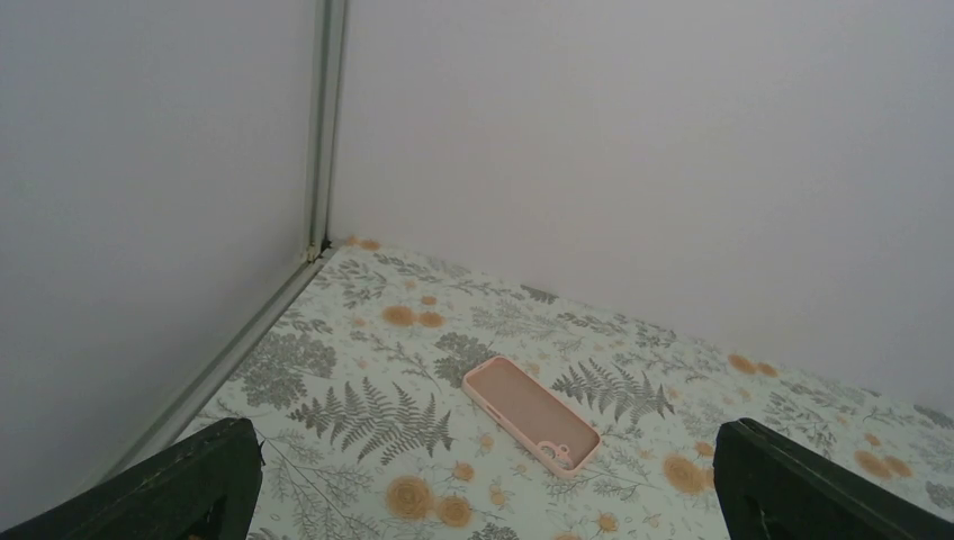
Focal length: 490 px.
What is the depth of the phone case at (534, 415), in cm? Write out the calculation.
Actual size ≈ 15.4 cm
Edge pixels: (479, 365), (587, 463)
Size in the image = sqrt((587 - 479)^2 + (463 - 365)^2) = 146 px
Distance from the camera = focal length * actual size / size in the image = 490 * 15.4 / 146 = 51.7 cm
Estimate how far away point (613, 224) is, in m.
0.657
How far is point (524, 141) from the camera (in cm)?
61.8
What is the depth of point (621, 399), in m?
0.578
